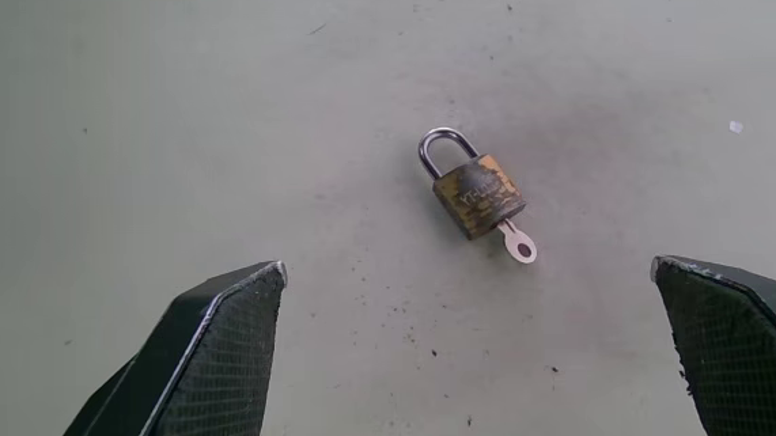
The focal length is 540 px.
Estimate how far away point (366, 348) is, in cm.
16.6
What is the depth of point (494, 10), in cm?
22.4
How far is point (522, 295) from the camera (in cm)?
17.7
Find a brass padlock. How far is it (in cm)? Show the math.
Pixel: (479, 196)
Edges: (431, 132), (529, 262)
Span in the image = sqrt((529 - 431)^2 + (262 - 132)^2) = 163 px
True span: about 5.9 cm
Depth = focal length * true span / span in the image = 540 * 5.9 / 163 = 19.5 cm
